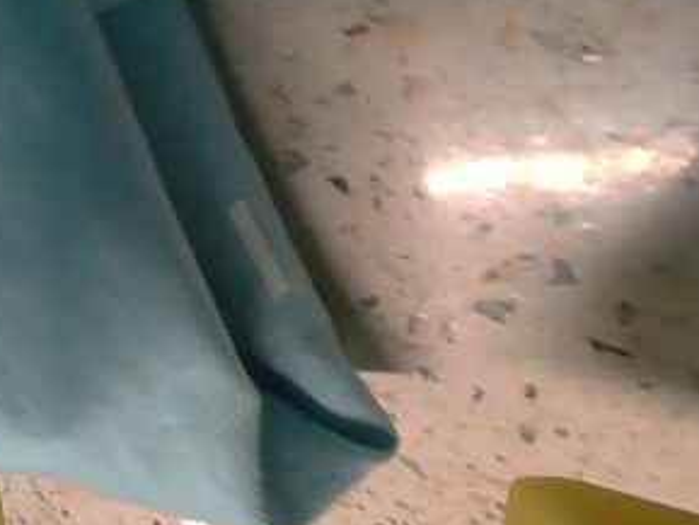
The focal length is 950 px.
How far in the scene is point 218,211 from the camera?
10.4 cm

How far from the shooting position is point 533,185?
0.09 meters

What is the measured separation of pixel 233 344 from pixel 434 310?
24mm

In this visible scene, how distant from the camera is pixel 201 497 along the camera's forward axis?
12.1 centimetres

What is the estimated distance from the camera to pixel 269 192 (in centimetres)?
10.7

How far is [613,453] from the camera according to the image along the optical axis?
0.11 metres

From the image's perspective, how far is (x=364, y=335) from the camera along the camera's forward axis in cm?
11.6

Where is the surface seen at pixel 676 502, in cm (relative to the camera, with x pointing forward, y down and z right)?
(11.1, 2.6, 3.5)

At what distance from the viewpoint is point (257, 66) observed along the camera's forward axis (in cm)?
9.6

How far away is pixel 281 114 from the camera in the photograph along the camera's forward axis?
98mm

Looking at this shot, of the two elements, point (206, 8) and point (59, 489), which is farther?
point (59, 489)

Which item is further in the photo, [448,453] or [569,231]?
[448,453]

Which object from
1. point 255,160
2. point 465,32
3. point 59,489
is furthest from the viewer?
point 59,489

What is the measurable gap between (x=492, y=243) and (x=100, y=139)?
42 millimetres

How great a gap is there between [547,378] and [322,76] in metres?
0.04

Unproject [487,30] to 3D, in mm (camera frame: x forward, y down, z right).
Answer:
(83, -20, 12)

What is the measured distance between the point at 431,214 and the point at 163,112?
0.098 ft

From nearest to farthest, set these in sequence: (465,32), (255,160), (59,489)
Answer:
(465,32) → (255,160) → (59,489)

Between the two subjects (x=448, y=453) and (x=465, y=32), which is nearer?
(x=465, y=32)

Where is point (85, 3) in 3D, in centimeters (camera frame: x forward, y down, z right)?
(9.0, -2.6, -2.6)

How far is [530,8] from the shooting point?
80 millimetres
